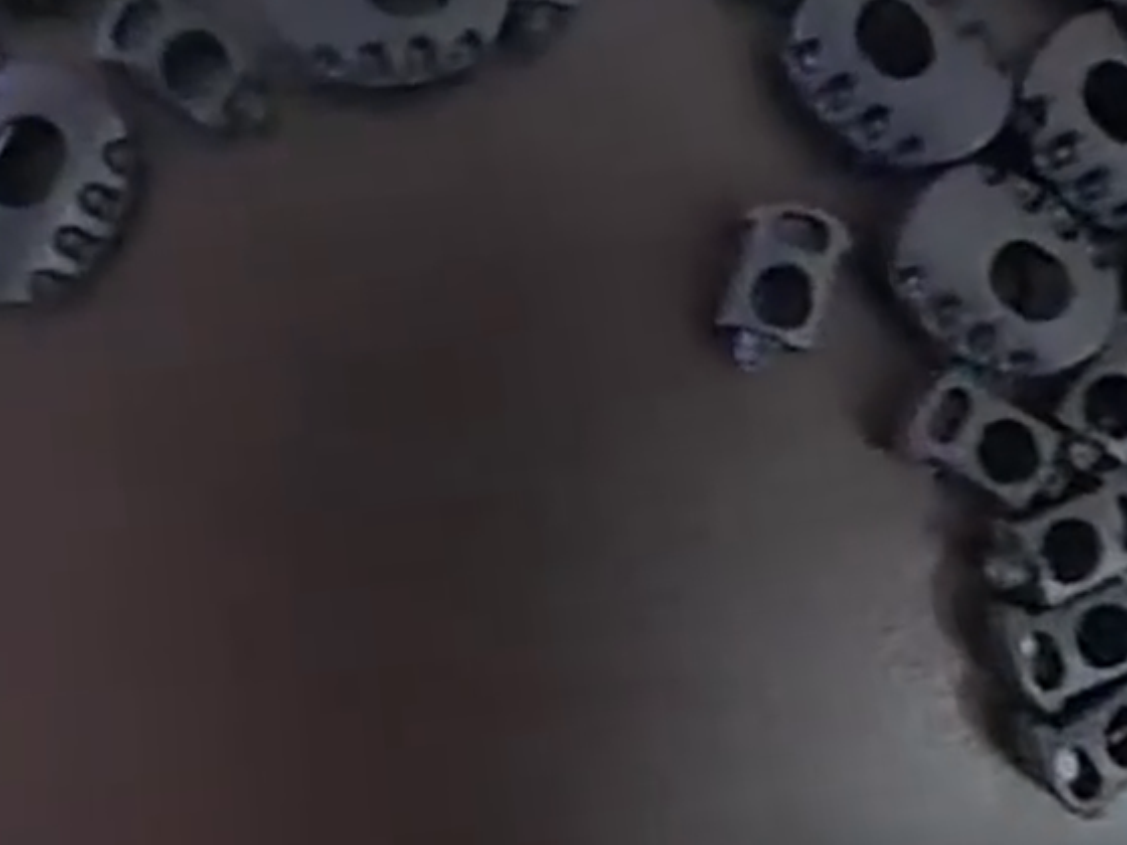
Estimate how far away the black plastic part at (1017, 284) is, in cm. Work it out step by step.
Edge pixels: (921, 191), (1089, 359)
True span ≈ 2.2 cm
Span in the image = sqrt((1089 - 921)^2 + (359 - 191)^2) = 238 px
Focal length ≈ 1480 px
Depth = focal length * true span / span in the image = 1480 * 2.2 / 238 = 13.7 cm
